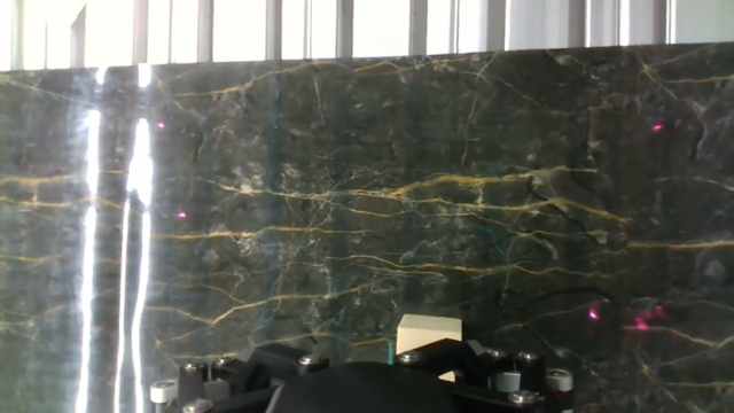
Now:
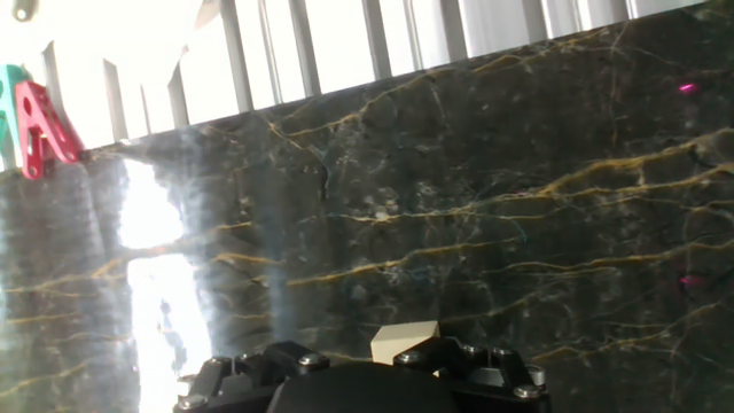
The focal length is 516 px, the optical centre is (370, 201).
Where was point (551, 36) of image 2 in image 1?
[428, 52]
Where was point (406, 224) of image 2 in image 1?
[267, 200]
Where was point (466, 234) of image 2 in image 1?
[318, 220]
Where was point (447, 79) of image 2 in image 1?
[329, 73]
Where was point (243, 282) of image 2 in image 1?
[105, 227]
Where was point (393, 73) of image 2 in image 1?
[283, 57]
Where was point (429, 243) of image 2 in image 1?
[284, 222]
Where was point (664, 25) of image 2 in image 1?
[527, 62]
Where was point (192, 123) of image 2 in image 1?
[86, 66]
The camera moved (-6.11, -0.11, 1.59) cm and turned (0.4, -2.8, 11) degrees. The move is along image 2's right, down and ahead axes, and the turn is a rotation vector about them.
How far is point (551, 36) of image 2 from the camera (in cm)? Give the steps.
In image 1: (428, 52)
Lens distortion: small
With the camera's turn undone = (428, 52) rotated by (-0.4, 2.8, -11) degrees = (424, 44)
Parallax in x = 424 − 551 = -127 px
Pixels from centre = 424 − 370 = 54 px
Depth = (focal length × move right − pixels from centre × move ahead) / parallax = (516 × (-6.11) − 54 × 1.59) / (-127) = (-3152.76 − 85.86) / (-127) = -3238.62 / (-127) = 25.5 cm
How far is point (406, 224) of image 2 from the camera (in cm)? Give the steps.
In image 1: (267, 200)
Lens distortion: small
With the camera's turn undone = (267, 200) rotated by (-0.4, 2.8, -11) degrees = (295, 221)
Parallax in x = 295 − 406 = -111 px
Pixels from centre = 295 − 370 = -75 px
Depth = (focal length × move right − pixels from centre × move ahead) / parallax = (516 × (-6.11) − (-75) × 1.59) / (-111) = (-3152.76 − (-119.25)) / (-111) = -3033.51 / (-111) = 27.3 cm
